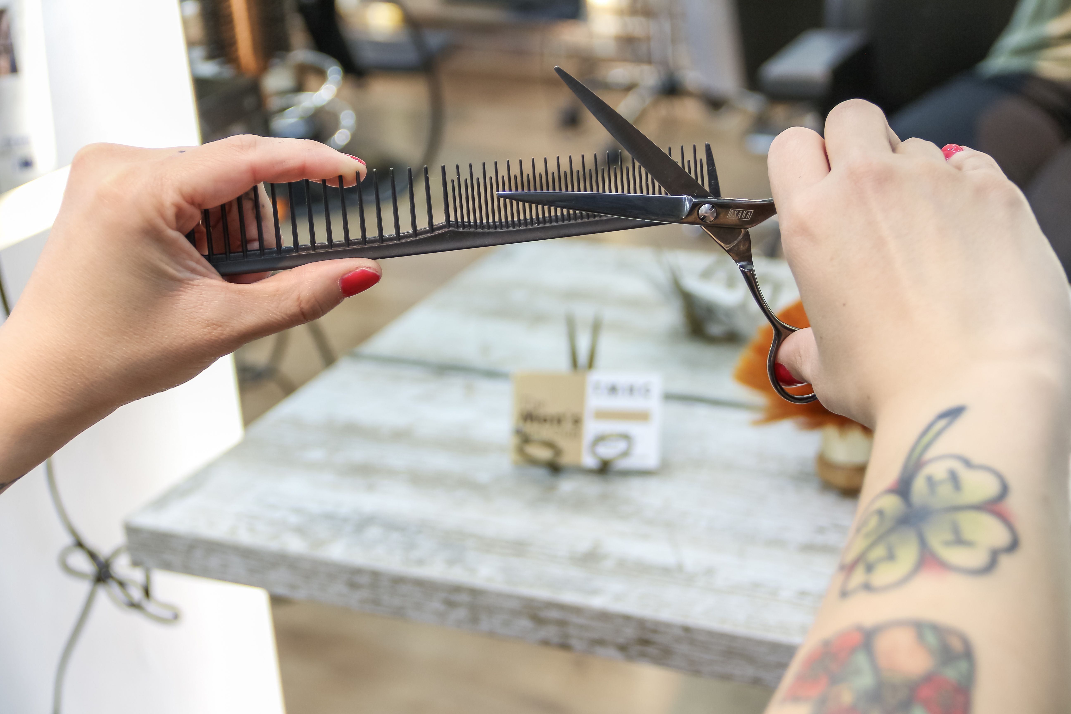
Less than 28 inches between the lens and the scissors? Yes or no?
Yes.
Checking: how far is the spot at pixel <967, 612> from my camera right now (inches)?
11.4
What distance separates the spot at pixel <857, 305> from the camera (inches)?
13.3
